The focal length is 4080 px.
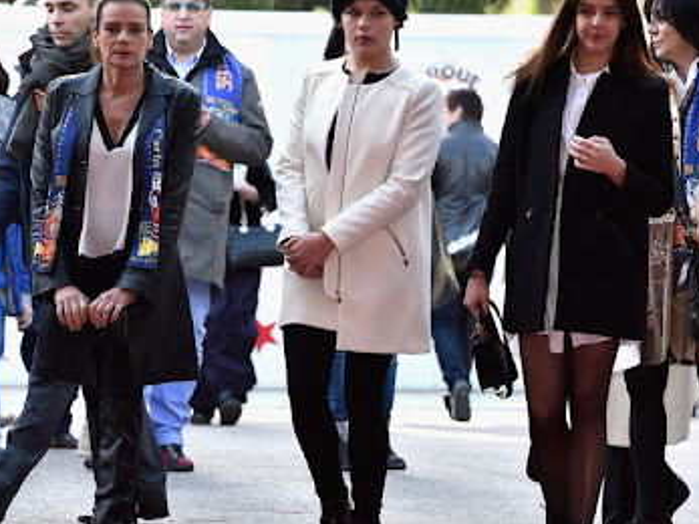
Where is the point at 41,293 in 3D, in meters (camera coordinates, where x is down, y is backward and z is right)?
(0.10, -12.84, -0.97)

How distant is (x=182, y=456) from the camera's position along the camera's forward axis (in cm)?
1960

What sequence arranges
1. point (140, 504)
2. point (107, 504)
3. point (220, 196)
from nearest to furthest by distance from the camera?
point (107, 504) → point (140, 504) → point (220, 196)

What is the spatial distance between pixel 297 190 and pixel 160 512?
2.34 metres

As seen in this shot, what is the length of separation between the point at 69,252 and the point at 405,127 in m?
1.18

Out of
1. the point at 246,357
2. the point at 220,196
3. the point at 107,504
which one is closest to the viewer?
the point at 107,504

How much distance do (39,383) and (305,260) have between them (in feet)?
7.81

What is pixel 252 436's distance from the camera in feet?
77.0

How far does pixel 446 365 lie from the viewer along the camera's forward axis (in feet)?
85.8

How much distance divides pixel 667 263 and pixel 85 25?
392cm

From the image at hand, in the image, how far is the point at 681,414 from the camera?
49.8 feet

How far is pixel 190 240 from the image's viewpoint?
18791 mm

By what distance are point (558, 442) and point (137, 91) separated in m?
1.74

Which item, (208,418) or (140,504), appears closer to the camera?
(140,504)

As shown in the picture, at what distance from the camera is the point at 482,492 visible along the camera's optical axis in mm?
18974

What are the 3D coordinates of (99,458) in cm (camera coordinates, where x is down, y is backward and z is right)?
(61, -1279, -78)

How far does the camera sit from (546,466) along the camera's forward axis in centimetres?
1286

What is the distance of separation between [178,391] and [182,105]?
19.6 ft

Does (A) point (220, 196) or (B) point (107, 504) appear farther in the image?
(A) point (220, 196)

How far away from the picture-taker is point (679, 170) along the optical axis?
14213 millimetres

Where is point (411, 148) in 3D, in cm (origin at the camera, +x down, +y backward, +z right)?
(-37, -1314, 20)

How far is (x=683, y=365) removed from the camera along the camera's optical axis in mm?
14742
